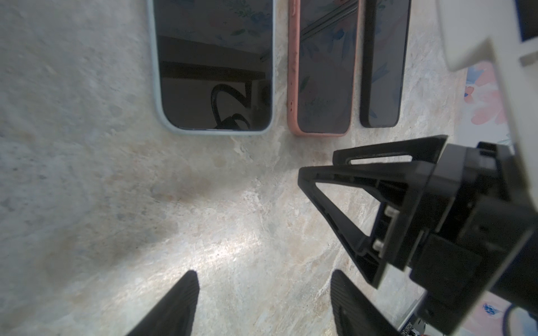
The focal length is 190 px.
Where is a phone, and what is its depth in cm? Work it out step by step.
Pixel: (211, 37)
Opposite edges: (153, 67), (274, 67)
Size in pixels = 274 - 153 = 121 px
True size ~ 7.3 cm
Distance = focal length * true size / size in pixels = 190 * 7.3 / 121 = 11.5 cm
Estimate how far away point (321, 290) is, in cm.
20.8
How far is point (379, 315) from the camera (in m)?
0.064
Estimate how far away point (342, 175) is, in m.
0.115
